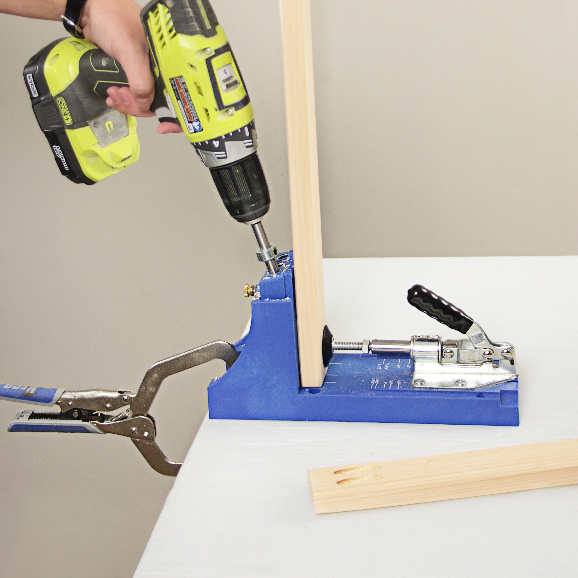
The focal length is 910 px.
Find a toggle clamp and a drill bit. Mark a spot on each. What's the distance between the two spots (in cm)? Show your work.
Toggle clamp: pixel (439, 352), depth ≈ 70.4 cm
Drill bit: pixel (265, 248), depth ≈ 70.0 cm
Gap across the image ≈ 15.7 cm
Depth gap = 70.4 − 70.0 = 0.4 cm
Total distance = √(gap across the image² + depth gap²) = √(15.7² + 0.4²) = 15.7 cm
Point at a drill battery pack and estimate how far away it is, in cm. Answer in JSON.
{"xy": [81, 109], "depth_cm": 84.0}
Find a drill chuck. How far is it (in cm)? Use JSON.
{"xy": [243, 189], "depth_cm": 68.9}
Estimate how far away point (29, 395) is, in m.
0.713
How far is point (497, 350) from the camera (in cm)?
69.4
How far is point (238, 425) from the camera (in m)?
0.705
